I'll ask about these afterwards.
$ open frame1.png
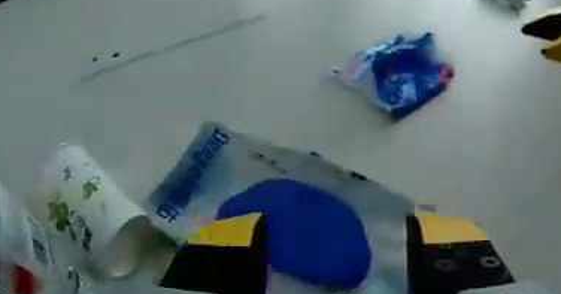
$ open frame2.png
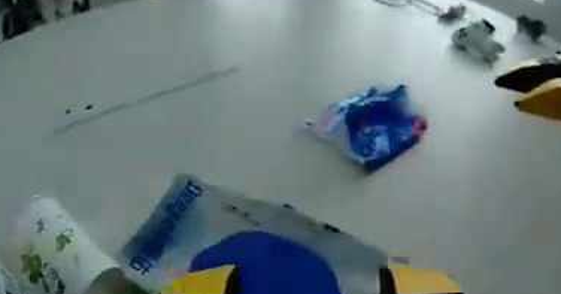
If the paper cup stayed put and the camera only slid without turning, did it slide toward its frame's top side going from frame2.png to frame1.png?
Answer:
No.
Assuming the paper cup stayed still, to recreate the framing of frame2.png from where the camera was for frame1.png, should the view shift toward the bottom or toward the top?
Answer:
Toward the top.
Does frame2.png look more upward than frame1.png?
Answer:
Yes.
